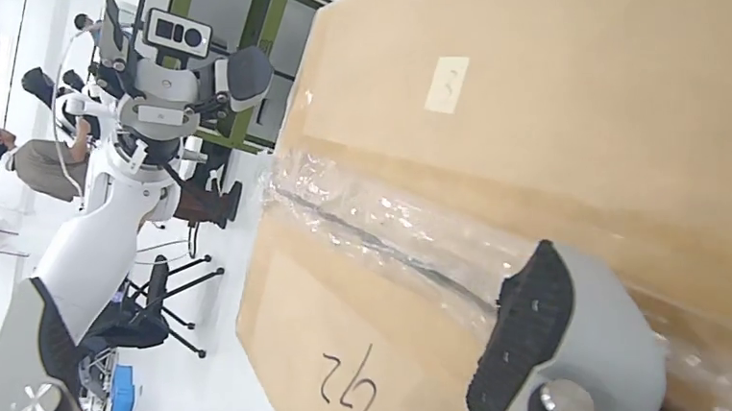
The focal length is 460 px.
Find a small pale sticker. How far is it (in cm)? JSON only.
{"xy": [451, 69], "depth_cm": 17.1}
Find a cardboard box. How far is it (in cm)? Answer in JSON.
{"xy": [682, 77], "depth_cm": 9.7}
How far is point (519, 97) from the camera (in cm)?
14.0
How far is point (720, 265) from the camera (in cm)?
8.5
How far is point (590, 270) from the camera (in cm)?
8.7
